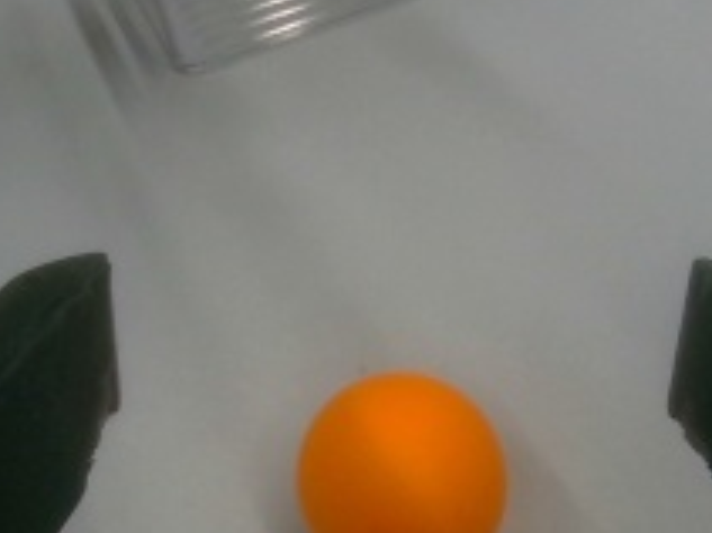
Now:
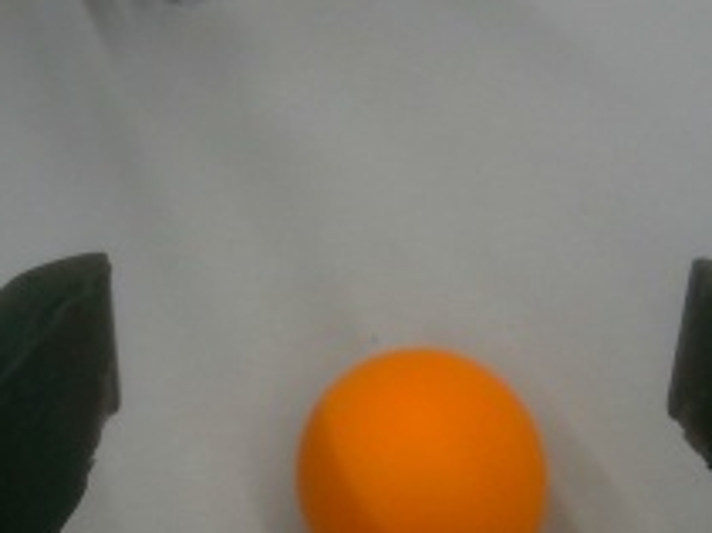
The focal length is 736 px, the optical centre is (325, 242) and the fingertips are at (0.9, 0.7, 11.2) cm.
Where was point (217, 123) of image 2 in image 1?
[222, 180]
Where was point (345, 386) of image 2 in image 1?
[338, 403]
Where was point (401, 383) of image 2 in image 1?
[385, 399]
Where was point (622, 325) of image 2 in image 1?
[590, 350]
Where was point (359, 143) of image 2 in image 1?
[349, 195]
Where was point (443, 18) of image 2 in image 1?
[424, 85]
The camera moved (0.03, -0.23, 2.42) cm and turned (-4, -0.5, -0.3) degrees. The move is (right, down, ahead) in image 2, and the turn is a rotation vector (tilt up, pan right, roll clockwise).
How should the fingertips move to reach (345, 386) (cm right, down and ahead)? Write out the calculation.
Same point in image 1: (338, 403)
Lens distortion: small
With the camera's turn undone = (338, 403) rotated by (4, 0.5, 0.3) degrees = (344, 350)
Parallax in y = 350 - 386 = -36 px
Pixels from centre = 350 - 242 = 108 px
Depth = (focal length × move down - pixels from centre × move ahead) / parallax = (736 × (-0.23) - 108 × 2.42) / (-36) = (-169.28 - 261.36) / (-36) = -430.64 / (-36) = 12.0 cm
Right of the camera = (x - centre x) × depth / focal length = (345 - 325) × 12.0 / 736 = 0.3 cm
Down from the camera = (y - centre y) × depth / focal length = (386 - 242) × 12.0 / 736 = 2.3 cm
Offset = (right, down, depth) - fingertips = (0.3, 2.3, 12.0) - (0.9, 0.7, 11.2) = (-0.6, 1.6, 0.8) cm
Is that point where the fingertips would close? no
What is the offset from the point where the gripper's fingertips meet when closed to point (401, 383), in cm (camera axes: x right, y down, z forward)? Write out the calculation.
Same point in image 1: (385, 399)
Lens distortion: small
With the camera's turn undone = (385, 399) rotated by (4, 0.5, 0.3) degrees = (390, 346)
Parallax in y = 346 - 383 = -37 px
Pixels from centre = 346 - 242 = 104 px
Depth = (focal length × move down - pixels from centre × move ahead) / parallax = (736 × (-0.23) - 104 × 2.42) / (-37) = (-169.28 - 251.68) / (-37) = -420.96 / (-37) = 11.4 cm
Right of the camera = (x - centre x) × depth / focal length = (401 - 325) × 11.4 / 736 = 1.2 cm
Down from the camera = (y - centre y) × depth / focal length = (383 - 242) × 11.4 / 736 = 2.2 cm
Offset = (right, down, depth) - fingertips = (1.2, 2.2, 11.4) - (0.9, 0.7, 11.2) = (0.3, 1.5, 0.2) cm
Is that point where the fingertips would close? maybe
